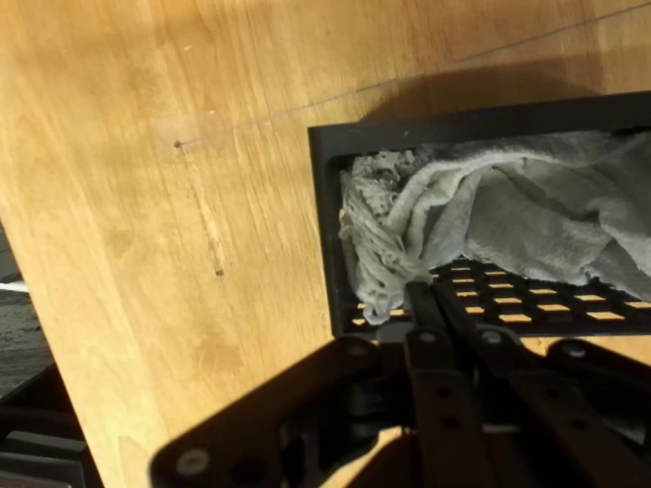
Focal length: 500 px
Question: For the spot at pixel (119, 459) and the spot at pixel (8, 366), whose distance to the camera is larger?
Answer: The spot at pixel (8, 366), I'd say.

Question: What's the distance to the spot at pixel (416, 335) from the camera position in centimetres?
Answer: 12.5 cm.

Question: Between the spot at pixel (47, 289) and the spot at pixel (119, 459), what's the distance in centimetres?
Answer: It comes to 14.5 cm.

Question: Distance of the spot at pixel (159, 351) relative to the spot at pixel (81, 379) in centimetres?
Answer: Around 7.2 cm.

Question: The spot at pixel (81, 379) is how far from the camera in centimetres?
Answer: 38.2 cm.

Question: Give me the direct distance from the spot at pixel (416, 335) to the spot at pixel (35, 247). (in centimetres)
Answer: roughly 32.8 cm

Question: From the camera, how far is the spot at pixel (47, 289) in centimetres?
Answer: The spot at pixel (47, 289) sits about 36.7 cm away.

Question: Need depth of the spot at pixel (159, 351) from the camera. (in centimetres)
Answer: Roughly 36.2 cm from the viewpoint.

